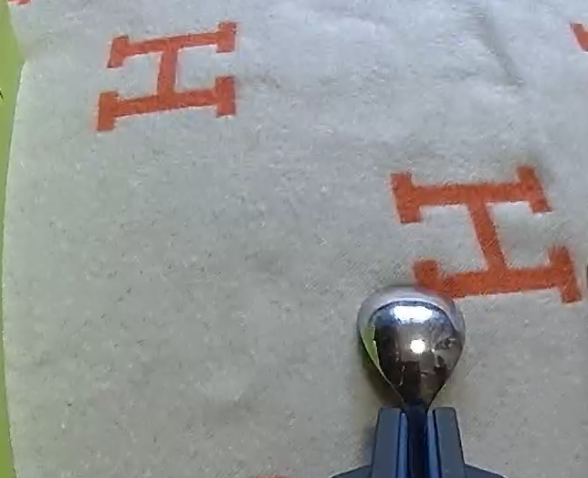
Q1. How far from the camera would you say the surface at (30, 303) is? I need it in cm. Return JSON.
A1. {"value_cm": 14.0}

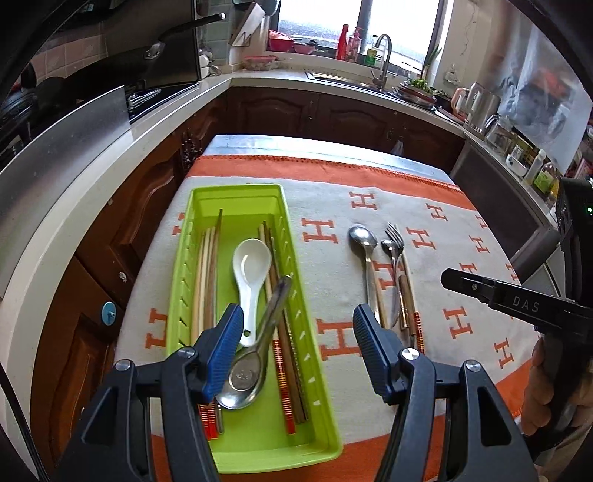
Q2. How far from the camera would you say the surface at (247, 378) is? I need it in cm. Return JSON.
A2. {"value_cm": 16.6}

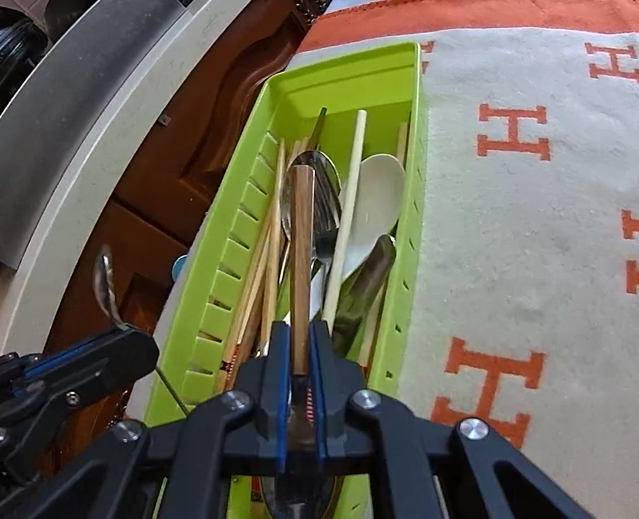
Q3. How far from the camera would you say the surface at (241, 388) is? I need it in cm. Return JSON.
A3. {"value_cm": 8.7}

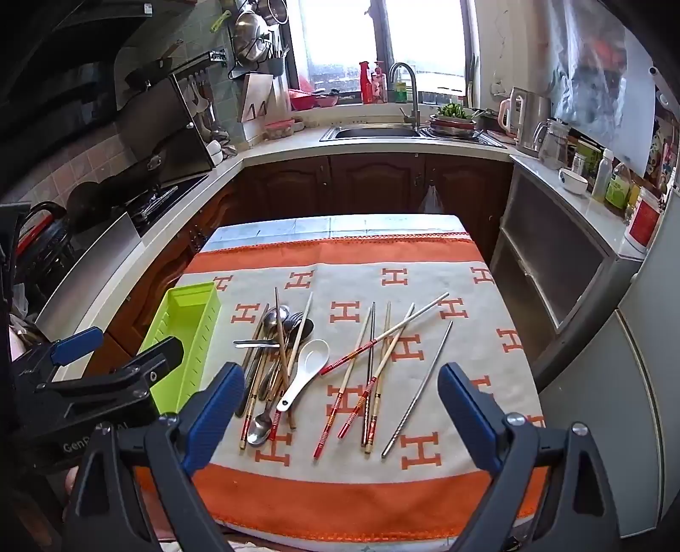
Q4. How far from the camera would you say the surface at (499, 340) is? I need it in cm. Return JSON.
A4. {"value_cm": 33.5}

